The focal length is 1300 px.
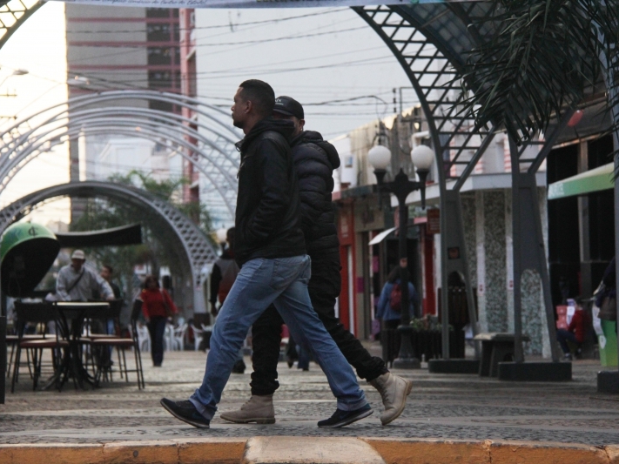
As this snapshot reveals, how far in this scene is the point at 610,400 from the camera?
10910 millimetres

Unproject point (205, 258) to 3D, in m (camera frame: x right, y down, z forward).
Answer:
(-4.40, 1.14, 54.81)

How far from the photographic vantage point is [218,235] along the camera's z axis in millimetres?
52244

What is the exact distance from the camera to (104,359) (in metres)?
16.9

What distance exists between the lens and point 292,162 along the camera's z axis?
24.4 feet

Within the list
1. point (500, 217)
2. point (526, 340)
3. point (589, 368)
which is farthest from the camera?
point (500, 217)

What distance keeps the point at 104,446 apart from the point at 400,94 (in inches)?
1339

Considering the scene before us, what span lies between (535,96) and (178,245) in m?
48.1

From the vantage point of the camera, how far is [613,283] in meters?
15.8

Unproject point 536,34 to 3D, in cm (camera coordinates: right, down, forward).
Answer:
(157, -137, 902)

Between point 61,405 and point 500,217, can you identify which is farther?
point 500,217

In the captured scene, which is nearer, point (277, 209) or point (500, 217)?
point (277, 209)

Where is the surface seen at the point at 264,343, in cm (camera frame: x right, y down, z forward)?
(-28, 68, 793)

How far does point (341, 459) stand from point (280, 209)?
1987mm

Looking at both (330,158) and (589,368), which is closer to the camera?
(330,158)

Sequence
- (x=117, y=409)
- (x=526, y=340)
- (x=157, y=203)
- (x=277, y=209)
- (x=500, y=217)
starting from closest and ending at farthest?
(x=277, y=209) < (x=117, y=409) < (x=526, y=340) < (x=500, y=217) < (x=157, y=203)

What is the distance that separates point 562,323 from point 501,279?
6760mm

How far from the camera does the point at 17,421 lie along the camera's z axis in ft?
28.9

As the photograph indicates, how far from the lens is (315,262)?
7.99 metres

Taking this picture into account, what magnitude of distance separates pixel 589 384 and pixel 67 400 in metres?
5.47

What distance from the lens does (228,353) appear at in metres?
7.35

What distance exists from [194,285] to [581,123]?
31.2 m

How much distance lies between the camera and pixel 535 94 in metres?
9.12
